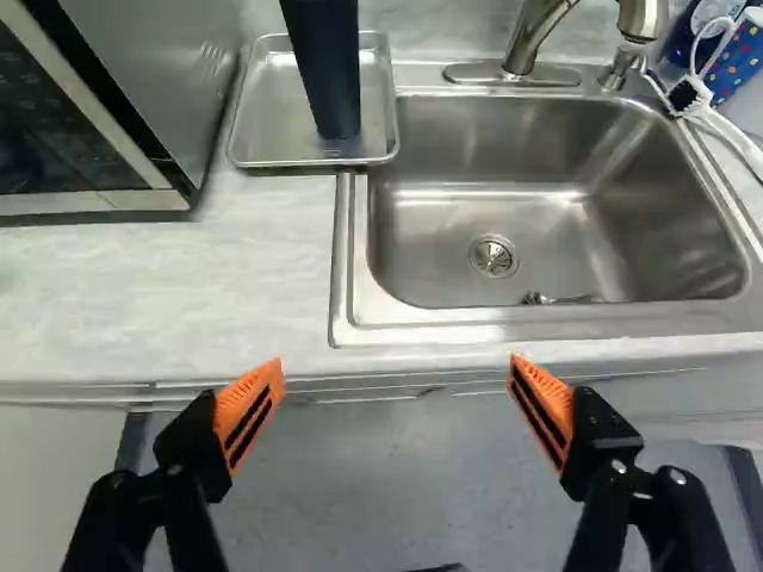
For a 7.9 centimeters opening, is the round metal drain narrow enough? Answer in JSON.
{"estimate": false}
distance from camera to the rectangular stainless-steel sink in centimeters? Answer in JSON.
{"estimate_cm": 63.7}
what is distance of the black-and-silver boxy microwave to the camera
(Unit: centimeters) Answer in JSON.
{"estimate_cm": 31.8}
The rectangular stainless-steel sink from the round metal drain, distance in centimeters? Answer in JSON.
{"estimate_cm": 22.0}
